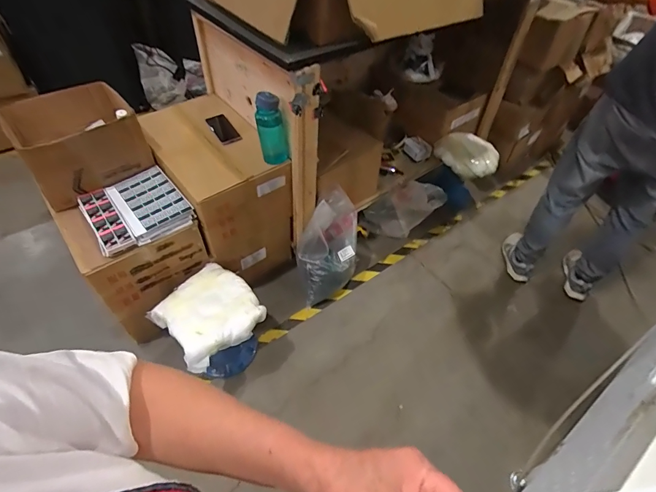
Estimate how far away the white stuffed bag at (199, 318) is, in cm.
116.9
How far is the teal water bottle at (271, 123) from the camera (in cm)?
122.6
